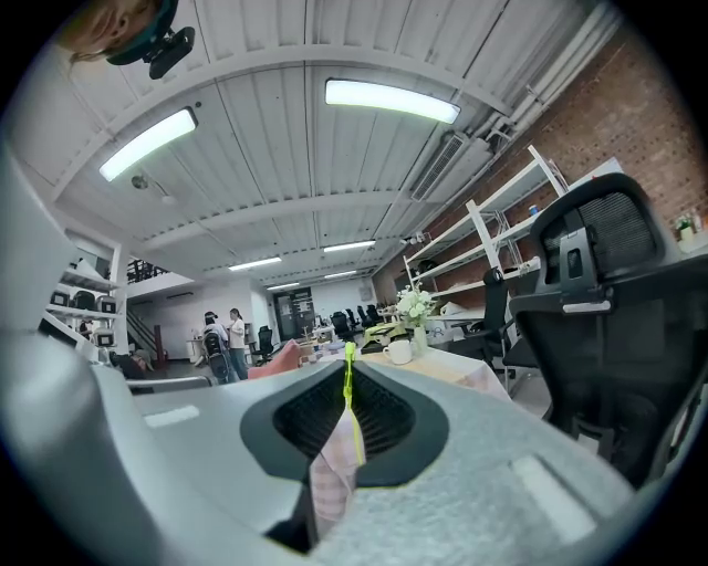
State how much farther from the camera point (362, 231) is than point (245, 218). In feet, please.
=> Approximately 6.0ft.
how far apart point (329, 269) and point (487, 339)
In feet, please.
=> The distance is about 15.3ft.
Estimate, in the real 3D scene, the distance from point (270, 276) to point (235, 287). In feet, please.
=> 3.9ft
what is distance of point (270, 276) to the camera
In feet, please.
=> It's 16.8ft away.
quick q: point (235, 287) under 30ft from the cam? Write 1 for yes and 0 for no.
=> 1
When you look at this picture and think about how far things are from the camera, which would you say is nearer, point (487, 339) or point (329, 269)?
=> It looks like point (487, 339) is nearer.
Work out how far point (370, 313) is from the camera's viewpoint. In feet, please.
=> I'd estimate 16.7ft.
